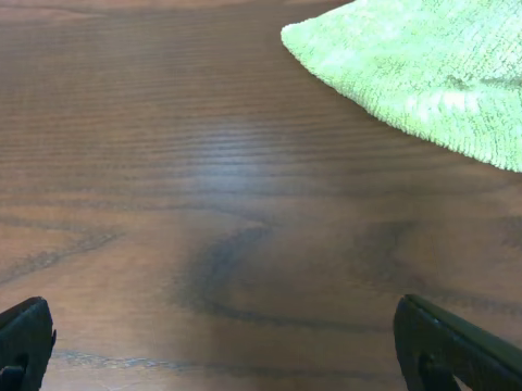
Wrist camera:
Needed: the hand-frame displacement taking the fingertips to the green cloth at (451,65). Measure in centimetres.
14.3 cm to the right, 5.4 cm up, 15.8 cm forward
